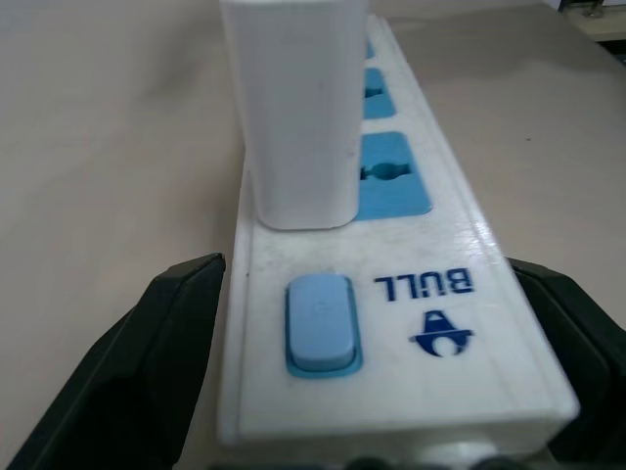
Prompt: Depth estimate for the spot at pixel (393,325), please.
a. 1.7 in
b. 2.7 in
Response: b

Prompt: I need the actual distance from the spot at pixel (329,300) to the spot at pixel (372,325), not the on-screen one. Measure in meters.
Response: 0.009 m

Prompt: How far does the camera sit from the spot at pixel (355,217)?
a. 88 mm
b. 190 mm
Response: a

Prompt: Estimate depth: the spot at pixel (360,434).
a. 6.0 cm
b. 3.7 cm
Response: a

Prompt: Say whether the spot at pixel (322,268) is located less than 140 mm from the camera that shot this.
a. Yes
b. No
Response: a

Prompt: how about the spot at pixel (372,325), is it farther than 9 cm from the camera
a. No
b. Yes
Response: a

